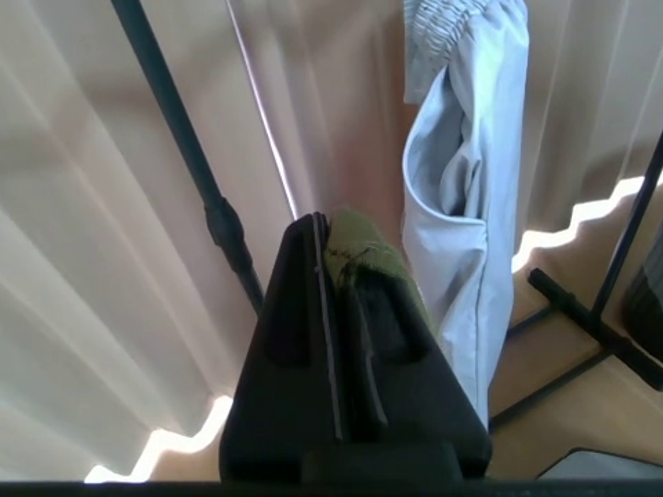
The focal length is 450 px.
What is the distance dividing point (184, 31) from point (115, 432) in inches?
31.74

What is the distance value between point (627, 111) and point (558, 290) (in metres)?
0.442

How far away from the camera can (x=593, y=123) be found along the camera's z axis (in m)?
0.972

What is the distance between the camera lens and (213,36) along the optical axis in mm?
505

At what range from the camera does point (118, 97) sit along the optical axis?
0.512 m

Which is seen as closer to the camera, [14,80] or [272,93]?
[14,80]

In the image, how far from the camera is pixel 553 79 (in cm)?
84.1

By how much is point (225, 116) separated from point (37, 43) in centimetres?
22.2

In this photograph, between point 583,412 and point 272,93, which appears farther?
point 583,412

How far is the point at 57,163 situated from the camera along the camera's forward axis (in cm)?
50.3

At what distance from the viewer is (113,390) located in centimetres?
79.9

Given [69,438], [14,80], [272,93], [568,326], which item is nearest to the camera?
[14,80]

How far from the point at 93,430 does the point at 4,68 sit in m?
0.714

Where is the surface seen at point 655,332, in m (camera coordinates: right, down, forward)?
(0.703, 0.183, 1.033)

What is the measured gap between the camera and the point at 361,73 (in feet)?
2.091

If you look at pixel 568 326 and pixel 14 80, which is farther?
pixel 568 326

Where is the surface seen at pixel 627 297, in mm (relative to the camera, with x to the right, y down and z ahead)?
(705, 118, 1128)

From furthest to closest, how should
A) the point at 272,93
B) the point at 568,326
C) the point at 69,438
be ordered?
the point at 568,326 → the point at 69,438 → the point at 272,93

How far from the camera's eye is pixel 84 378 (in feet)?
2.474

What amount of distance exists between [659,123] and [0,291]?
4.393 feet

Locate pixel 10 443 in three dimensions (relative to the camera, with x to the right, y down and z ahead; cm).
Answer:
(-57.6, 35.2, 74.7)

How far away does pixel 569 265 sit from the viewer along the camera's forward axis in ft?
4.107

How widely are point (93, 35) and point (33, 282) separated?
34.2 centimetres
